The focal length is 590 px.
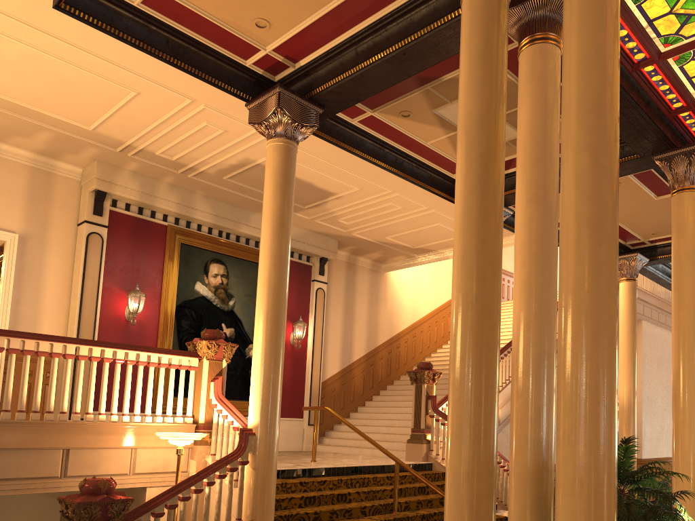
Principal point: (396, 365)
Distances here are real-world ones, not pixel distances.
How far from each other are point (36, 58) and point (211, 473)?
5.36 metres

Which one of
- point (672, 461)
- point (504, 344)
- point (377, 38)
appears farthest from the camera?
point (504, 344)

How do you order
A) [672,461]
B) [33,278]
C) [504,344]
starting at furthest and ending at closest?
[504,344]
[33,278]
[672,461]

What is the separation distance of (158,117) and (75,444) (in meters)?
4.71

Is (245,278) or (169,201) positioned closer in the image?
(169,201)

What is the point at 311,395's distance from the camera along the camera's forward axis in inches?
516

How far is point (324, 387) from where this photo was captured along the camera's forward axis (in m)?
13.8

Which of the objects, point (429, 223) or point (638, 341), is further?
point (638, 341)

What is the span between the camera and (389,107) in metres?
7.55

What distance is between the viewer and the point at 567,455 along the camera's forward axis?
3.43 m

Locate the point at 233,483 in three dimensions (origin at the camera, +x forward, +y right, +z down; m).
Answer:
(6.26, -1.69, 1.25)

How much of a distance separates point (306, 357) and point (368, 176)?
4.67m

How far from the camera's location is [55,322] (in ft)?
31.6

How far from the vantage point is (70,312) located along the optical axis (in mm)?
9759

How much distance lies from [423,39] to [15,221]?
23.7 ft

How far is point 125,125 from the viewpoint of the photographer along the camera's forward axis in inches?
333

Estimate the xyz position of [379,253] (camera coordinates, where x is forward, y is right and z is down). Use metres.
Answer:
(14.42, -0.39, -2.74)

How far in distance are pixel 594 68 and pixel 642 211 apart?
8.05 metres

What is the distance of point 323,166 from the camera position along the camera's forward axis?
31.6ft

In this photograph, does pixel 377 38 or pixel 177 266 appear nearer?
pixel 377 38

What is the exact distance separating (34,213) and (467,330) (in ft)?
28.3

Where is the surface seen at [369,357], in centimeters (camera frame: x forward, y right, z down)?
(1496, -62, -20)

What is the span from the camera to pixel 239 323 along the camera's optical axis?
11.9 meters
